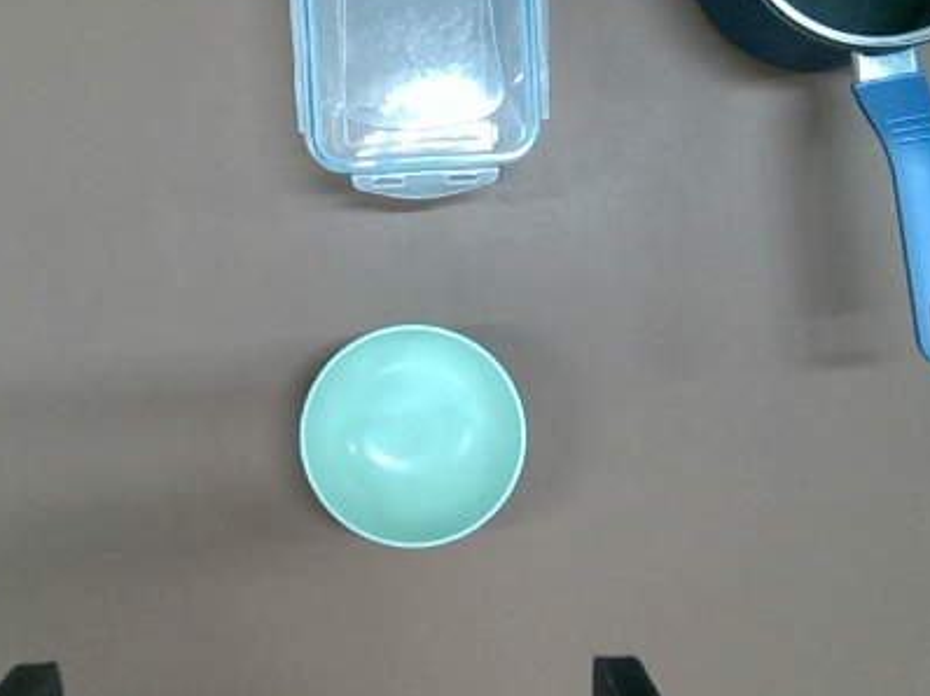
range to the green bowl (m):
0.580
width of the green bowl (m):
0.136
